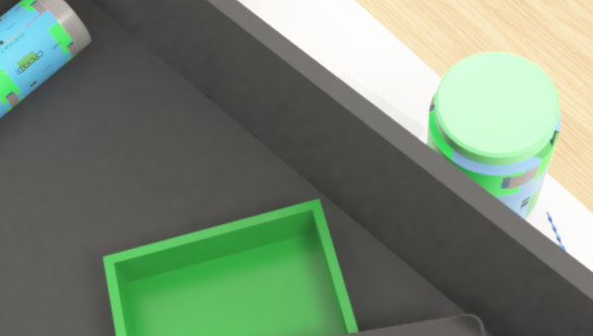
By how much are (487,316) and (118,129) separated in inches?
12.88

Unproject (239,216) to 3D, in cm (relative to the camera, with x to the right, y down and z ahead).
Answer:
(-4.3, 3.7, 72.0)

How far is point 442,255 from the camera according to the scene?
2.035 feet

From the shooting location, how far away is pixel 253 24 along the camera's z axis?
59.5cm

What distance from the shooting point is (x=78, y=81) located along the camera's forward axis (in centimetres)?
78.9

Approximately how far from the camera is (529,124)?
594 millimetres

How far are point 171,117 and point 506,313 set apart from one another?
313mm

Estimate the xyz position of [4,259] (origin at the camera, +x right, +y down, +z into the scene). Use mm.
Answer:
(-221, 69, 722)

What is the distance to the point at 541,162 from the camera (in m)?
0.610

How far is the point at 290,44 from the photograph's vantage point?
1.922 ft

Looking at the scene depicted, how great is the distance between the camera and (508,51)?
1.543 m

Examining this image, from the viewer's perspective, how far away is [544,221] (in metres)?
0.700
